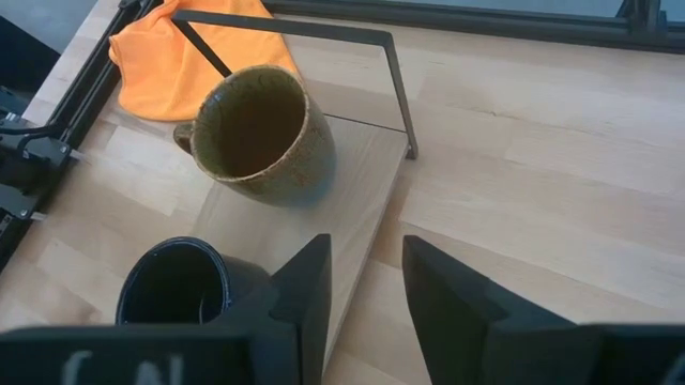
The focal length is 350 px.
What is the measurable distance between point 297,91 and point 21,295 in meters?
0.528

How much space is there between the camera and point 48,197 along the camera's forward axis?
0.539 m

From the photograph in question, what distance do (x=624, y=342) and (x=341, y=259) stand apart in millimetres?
293

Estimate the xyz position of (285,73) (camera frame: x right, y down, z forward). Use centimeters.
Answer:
(-4.3, -9.1, 26.5)

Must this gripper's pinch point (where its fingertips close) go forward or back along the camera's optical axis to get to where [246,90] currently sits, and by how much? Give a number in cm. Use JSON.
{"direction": "forward", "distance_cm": 18.2}

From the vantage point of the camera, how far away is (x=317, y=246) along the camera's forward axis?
0.093 m

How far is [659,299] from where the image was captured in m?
0.277

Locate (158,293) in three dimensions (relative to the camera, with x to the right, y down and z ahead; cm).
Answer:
(-15.9, 8.7, 30.1)

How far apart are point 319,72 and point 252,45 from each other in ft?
0.427

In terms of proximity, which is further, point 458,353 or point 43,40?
point 43,40

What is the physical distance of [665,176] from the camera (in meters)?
0.304

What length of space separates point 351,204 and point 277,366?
296 millimetres

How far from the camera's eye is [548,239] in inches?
12.42

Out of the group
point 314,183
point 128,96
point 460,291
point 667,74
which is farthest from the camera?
point 128,96

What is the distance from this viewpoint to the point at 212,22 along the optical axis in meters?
0.280

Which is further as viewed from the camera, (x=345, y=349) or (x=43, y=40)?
(x=43, y=40)

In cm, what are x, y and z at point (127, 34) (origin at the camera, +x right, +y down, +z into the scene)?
(-34.0, -25.2, 54.9)

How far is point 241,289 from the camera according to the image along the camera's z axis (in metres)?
0.260

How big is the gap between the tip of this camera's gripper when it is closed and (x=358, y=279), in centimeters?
21.7

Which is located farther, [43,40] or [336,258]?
[43,40]

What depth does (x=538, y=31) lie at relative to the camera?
1.236ft

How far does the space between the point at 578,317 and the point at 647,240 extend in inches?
3.47

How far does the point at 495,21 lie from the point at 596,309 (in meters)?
0.310

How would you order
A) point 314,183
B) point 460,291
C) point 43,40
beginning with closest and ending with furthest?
point 460,291 → point 314,183 → point 43,40

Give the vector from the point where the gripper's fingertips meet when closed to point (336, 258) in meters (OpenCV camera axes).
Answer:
(-0.015, 0.042, 0.217)

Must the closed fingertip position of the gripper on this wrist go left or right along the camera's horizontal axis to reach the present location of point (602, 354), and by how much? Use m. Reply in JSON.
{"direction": "right", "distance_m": 0.017}

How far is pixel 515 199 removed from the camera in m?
0.335
